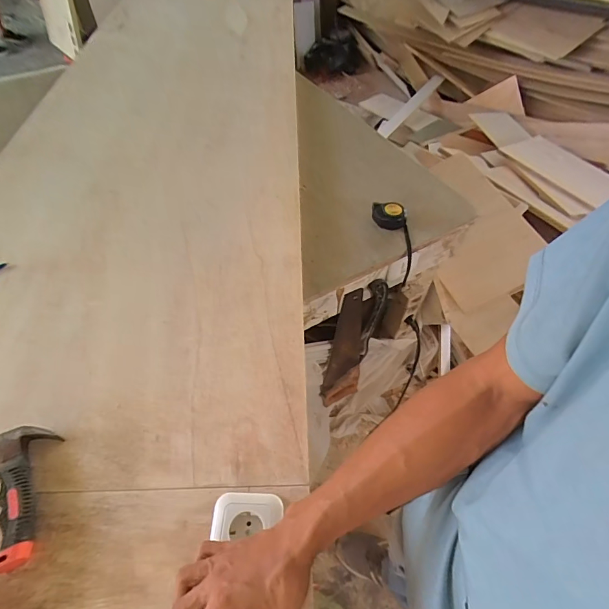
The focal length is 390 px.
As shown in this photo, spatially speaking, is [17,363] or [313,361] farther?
[313,361]

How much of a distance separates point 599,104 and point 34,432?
2.149 m

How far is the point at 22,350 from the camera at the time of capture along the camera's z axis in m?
0.595

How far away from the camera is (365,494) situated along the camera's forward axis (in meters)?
0.369

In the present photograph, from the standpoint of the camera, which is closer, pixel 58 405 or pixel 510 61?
pixel 58 405

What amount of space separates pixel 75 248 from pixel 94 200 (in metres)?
0.146

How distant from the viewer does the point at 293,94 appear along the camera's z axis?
3.614 feet

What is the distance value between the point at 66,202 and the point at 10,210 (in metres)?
0.100

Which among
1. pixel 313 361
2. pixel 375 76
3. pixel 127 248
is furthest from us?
pixel 375 76

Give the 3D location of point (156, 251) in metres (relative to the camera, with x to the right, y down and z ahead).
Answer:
(-0.280, -0.099, 0.731)

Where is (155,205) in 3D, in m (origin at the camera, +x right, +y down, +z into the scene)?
(-0.310, -0.205, 0.807)

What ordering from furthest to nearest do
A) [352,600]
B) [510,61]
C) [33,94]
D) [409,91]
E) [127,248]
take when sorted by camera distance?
1. [409,91]
2. [510,61]
3. [33,94]
4. [352,600]
5. [127,248]

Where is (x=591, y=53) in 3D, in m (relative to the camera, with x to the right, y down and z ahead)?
(1.173, -1.025, 1.587)

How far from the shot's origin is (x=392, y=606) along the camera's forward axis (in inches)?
41.10

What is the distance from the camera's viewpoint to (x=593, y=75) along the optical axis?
1.611 metres

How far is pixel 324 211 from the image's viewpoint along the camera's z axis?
859mm

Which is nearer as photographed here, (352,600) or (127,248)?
(127,248)

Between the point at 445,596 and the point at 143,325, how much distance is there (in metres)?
0.528

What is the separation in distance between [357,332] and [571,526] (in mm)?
716

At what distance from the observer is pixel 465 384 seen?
0.355 m

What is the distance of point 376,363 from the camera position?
3.868 ft

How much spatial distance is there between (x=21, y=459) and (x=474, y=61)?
2132mm

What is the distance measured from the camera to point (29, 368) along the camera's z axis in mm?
577
